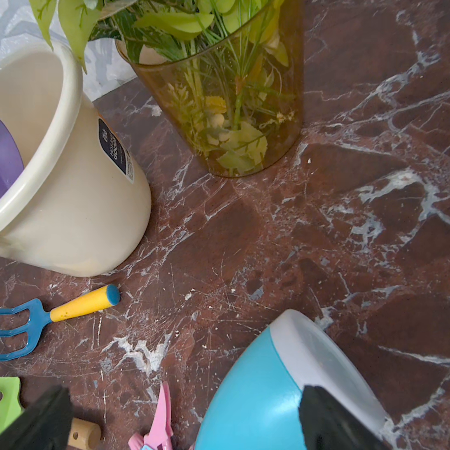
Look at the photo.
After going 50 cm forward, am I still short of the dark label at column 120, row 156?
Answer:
No
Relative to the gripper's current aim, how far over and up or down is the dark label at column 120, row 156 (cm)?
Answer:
7.2 cm left and 2.7 cm up.
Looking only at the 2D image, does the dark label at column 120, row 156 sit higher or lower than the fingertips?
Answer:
Higher.
